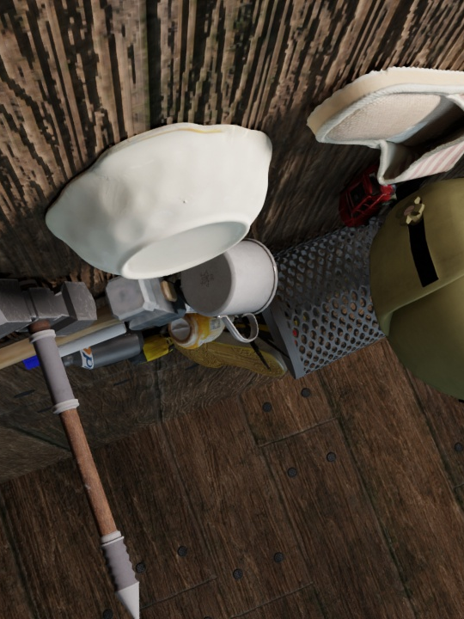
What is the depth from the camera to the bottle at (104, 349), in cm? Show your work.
Edge pixels: (65, 366), (142, 335)
Actual span parallel to the image plane ≈ 11.0 cm
Span in pixels = √((142 − 65)² + (366 − 335)²) = 83 px
Focal length ≈ 790 px
Distance from the camera = focal length × actual span / span in pixels = 790 × 11.0 / 83 = 104.7 cm
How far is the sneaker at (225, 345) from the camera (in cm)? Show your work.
Edge pixels: (169, 336), (285, 356)
Actual span parallel to the image plane ≈ 17.5 cm
Span in pixels = √((285 − 169)² + (356 − 336)²) = 118 px
Distance from the camera = focal length × actual span / span in pixels = 790 × 17.5 / 118 = 117.2 cm
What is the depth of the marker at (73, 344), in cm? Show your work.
Edge pixels: (24, 366), (125, 326)
Actual span parallel to the image plane ≈ 13.7 cm
Span in pixels = √((125 − 24)² + (366 − 326)²) = 109 px
Distance from the camera = focal length × actual span / span in pixels = 790 × 13.7 / 109 = 99.3 cm
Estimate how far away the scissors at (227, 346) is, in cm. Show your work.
Edge pixels: (167, 339), (282, 357)
Actual span parallel to the image plane ≈ 13.2 cm
Span in pixels = √((282 − 167)² + (357 − 339)²) = 116 px
Distance from the camera = focal length × actual span / span in pixels = 790 × 13.2 / 116 = 89.9 cm
